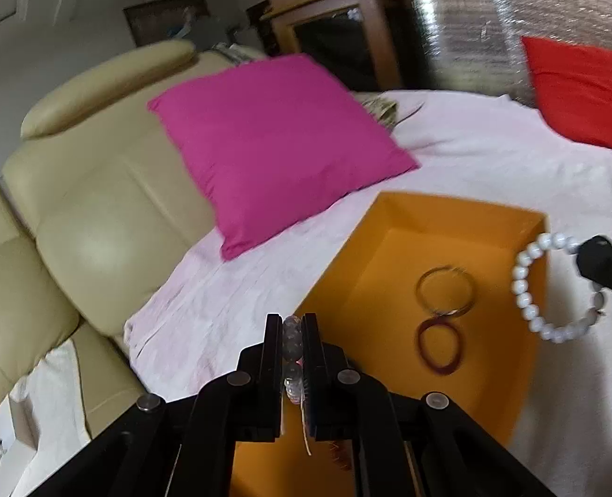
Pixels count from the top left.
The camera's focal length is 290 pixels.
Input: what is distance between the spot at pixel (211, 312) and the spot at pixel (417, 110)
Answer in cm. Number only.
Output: 59.0
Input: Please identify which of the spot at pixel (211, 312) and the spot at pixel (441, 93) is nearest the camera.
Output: spot at pixel (211, 312)
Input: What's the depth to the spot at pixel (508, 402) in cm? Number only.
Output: 16.3
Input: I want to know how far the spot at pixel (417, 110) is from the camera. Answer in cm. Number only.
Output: 57.0
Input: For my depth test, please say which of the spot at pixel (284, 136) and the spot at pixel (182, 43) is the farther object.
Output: spot at pixel (182, 43)
